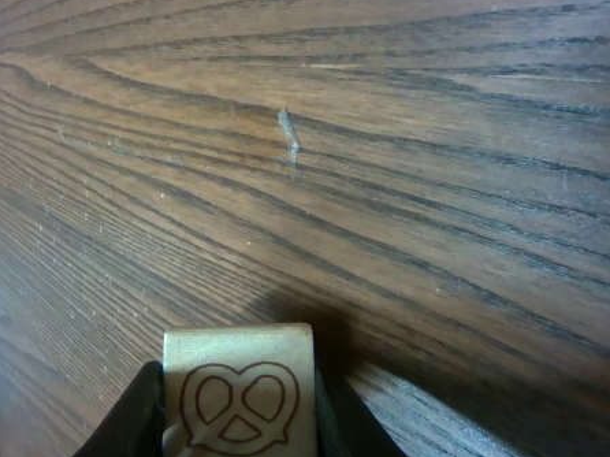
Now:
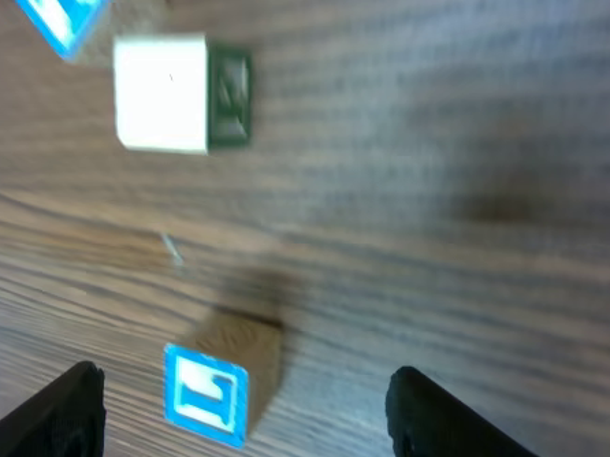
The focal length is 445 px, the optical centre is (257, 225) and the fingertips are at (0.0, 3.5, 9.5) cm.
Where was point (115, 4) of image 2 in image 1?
out of view
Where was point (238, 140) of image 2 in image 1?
out of view
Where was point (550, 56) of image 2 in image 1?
out of view
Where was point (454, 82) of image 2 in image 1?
out of view
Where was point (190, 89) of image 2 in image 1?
out of view
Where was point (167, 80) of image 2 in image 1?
out of view
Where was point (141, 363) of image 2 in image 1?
[223, 304]
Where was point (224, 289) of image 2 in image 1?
[350, 199]
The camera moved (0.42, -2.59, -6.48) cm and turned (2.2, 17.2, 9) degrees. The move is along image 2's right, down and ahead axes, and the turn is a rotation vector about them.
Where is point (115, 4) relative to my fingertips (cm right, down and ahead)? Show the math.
Match in image 1: out of view, so can't triangulate
Depth by eye ≈ 13.2 cm
Right of the camera = (x − centre x) × depth / focal length = (115 − 257) × 13.2 / 445 = -4.2 cm
Down from the camera = (y − centre y) × depth / focal length = (4 − 225) × 13.2 / 445 = -6.6 cm
Offset = (right, down, depth) − fingertips = (-4.2, -6.6, 13.2) − (0.0, 3.5, 9.5) = (-4.2, -10.1, 3.7) cm
Between the fingers? no
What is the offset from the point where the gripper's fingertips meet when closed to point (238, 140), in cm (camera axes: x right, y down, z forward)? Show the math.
Match in image 1: out of view, so can't triangulate
Depth by eye ≈ 14.3 cm
Right of the camera = (x − centre x) × depth / focal length = (238 − 257) × 14.3 / 445 = -0.6 cm
Down from the camera = (y − centre y) × depth / focal length = (140 − 225) × 14.3 / 445 = -2.7 cm
Offset = (right, down, depth) − fingertips = (-0.6, -2.7, 14.3) − (0.0, 3.5, 9.5) = (-0.6, -6.2, 4.8) cm
Between the fingers? no
